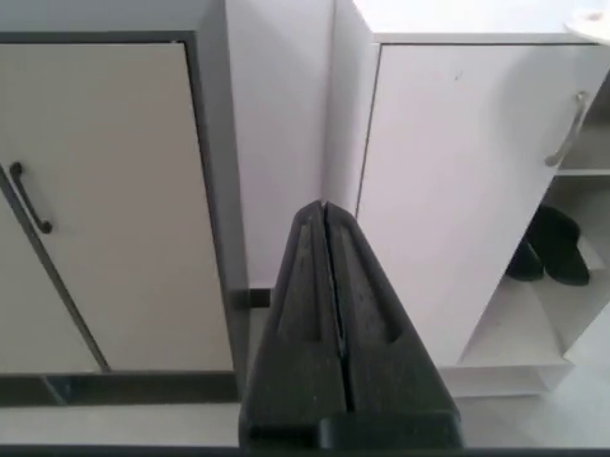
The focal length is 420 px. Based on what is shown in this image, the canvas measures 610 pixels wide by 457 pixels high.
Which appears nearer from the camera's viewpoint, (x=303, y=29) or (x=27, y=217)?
(x=27, y=217)

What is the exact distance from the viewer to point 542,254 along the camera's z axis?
766 millimetres

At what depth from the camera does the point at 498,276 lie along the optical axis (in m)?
0.65

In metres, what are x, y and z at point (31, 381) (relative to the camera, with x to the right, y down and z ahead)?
(-0.578, 0.323, 0.851)

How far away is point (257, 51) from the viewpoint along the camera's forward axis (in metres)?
0.67

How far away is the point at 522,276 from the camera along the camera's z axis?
2.382 feet

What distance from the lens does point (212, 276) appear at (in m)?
0.59

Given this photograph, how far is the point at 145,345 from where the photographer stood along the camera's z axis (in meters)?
0.72

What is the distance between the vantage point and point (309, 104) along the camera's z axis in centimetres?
73.5

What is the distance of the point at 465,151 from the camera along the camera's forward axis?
18.90 inches

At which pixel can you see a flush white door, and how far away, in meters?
(458,191), 0.520 meters

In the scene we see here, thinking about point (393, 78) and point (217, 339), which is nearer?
point (393, 78)

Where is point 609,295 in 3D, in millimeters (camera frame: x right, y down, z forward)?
(525, 116, 744)

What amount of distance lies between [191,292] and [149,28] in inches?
14.53

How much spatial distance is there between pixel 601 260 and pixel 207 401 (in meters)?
0.81

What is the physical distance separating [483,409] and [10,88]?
3.307 ft

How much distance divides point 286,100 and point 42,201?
16.21 inches

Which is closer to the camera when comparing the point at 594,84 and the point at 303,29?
the point at 594,84
